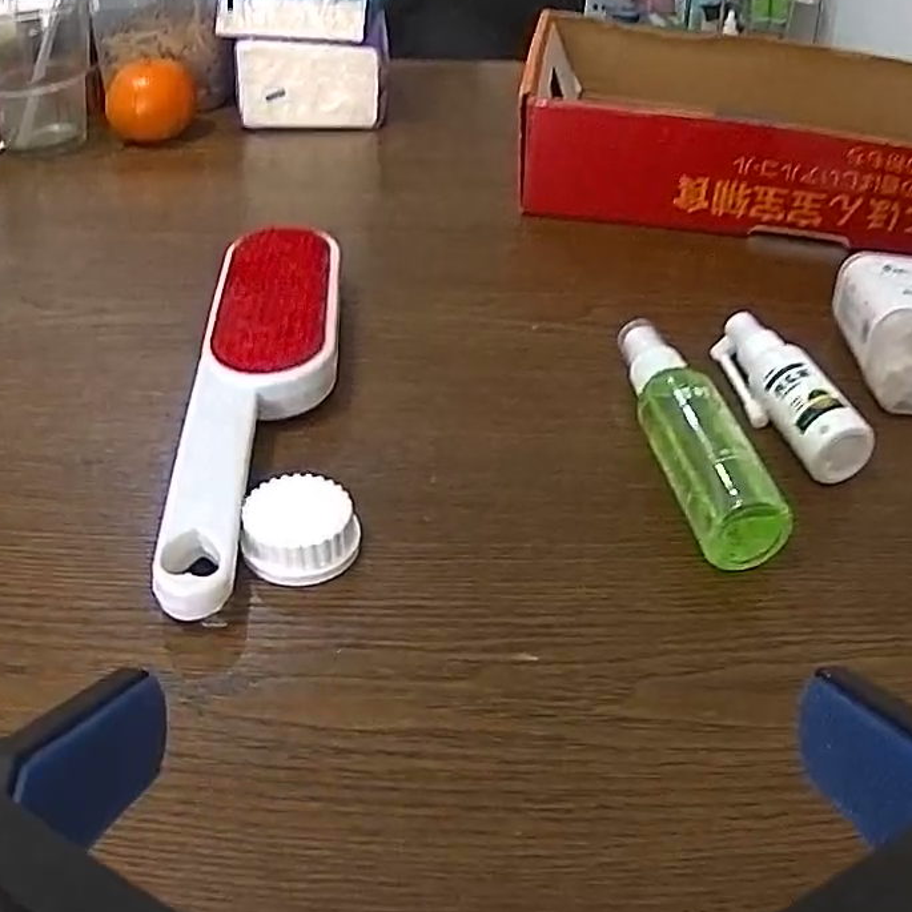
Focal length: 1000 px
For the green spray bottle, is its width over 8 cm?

No.

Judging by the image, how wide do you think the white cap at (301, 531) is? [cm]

About 3.9 cm.

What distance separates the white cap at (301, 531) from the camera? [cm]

About 32.0 cm.

